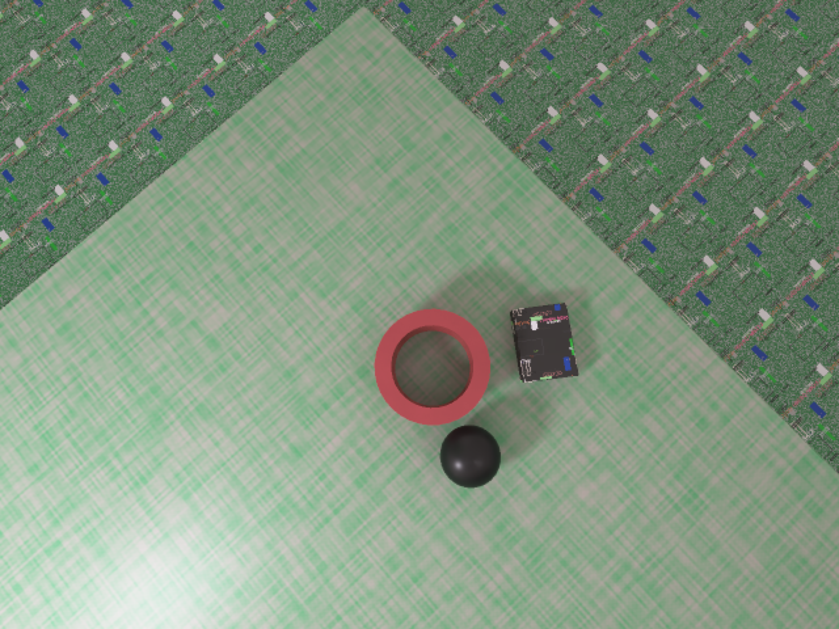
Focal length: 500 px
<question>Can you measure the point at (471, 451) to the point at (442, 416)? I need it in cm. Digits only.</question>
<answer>4.0</answer>
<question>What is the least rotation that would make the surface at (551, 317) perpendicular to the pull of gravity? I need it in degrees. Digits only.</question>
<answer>0</answer>
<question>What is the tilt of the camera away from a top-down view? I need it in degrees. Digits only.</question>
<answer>8</answer>
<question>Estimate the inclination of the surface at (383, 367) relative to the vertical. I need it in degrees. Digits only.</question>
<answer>90</answer>
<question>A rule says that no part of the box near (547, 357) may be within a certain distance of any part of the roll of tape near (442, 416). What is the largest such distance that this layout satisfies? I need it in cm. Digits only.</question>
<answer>3.2</answer>
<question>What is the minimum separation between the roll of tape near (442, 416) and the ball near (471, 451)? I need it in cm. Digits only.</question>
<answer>0.9</answer>
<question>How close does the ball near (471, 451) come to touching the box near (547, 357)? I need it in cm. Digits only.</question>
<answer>5.9</answer>
